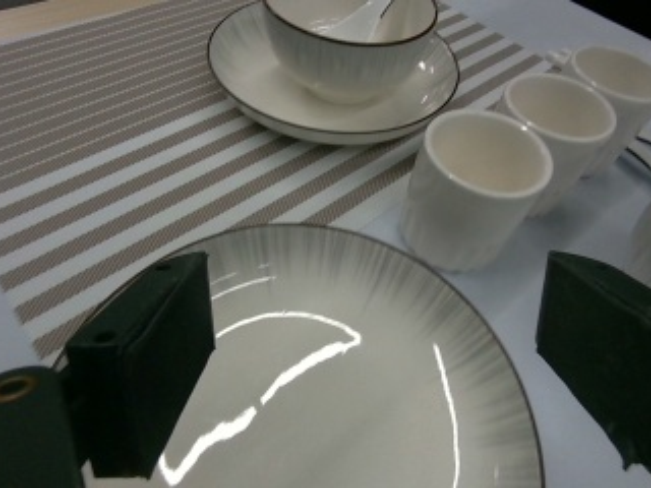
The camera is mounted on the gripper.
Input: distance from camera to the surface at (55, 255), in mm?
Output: 240
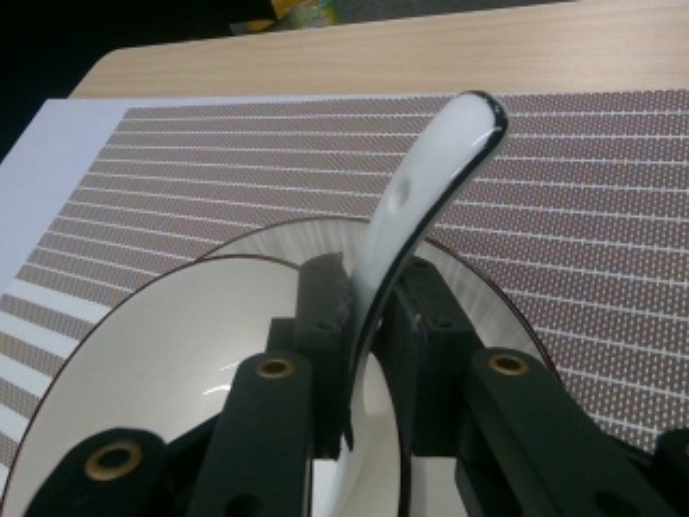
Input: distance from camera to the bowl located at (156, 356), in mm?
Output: 155
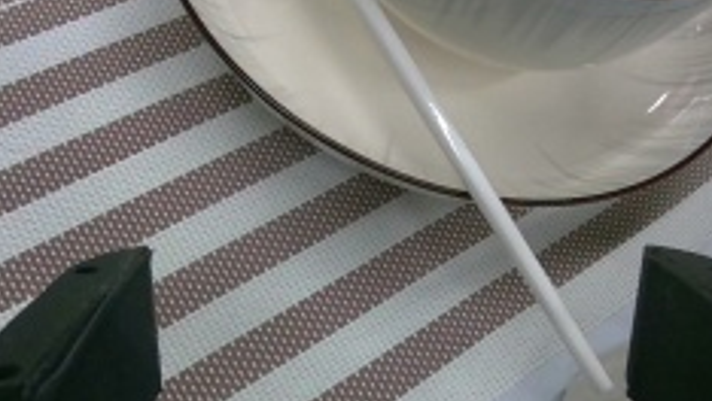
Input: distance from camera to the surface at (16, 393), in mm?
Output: 61
